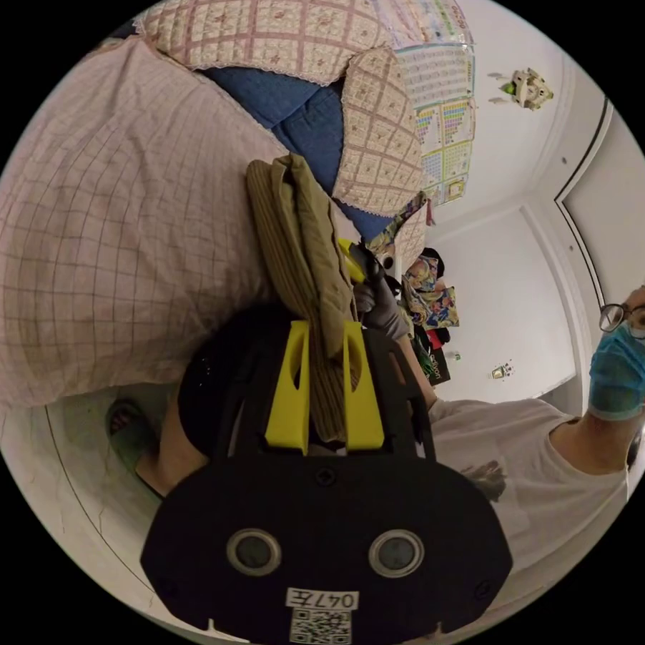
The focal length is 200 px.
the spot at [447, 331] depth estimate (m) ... 4.94
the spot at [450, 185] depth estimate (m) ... 3.21
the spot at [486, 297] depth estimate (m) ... 4.49
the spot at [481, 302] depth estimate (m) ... 4.57
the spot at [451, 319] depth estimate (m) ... 4.66
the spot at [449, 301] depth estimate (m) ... 4.68
